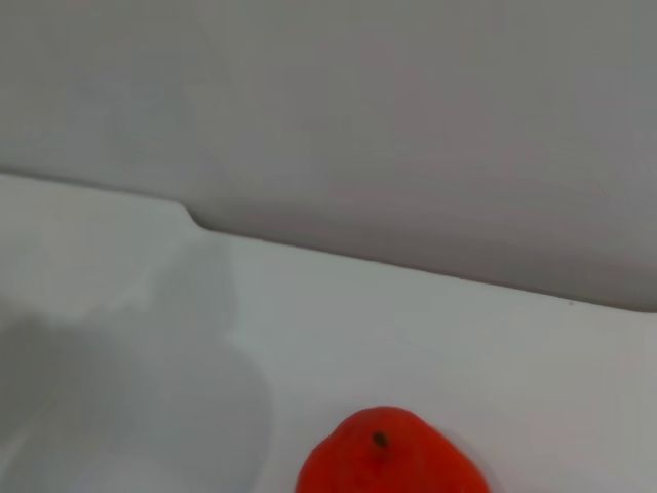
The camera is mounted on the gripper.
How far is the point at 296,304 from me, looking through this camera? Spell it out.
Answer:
forty centimetres
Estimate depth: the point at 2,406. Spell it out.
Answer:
forty centimetres
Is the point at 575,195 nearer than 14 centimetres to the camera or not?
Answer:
no
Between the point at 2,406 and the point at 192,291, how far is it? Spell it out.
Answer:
fourteen centimetres
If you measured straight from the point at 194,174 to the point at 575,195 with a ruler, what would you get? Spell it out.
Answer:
twenty-eight centimetres
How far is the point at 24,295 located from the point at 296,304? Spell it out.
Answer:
twenty-two centimetres
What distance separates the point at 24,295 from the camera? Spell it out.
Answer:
forty-seven centimetres
